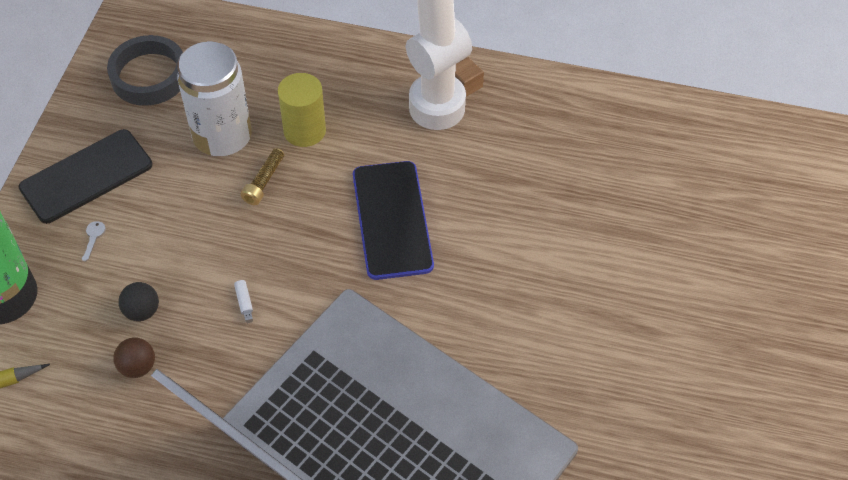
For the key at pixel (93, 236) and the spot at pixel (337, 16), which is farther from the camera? the spot at pixel (337, 16)
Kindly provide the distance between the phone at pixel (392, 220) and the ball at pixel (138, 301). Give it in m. 0.30 m
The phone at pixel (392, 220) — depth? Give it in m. 1.37 m
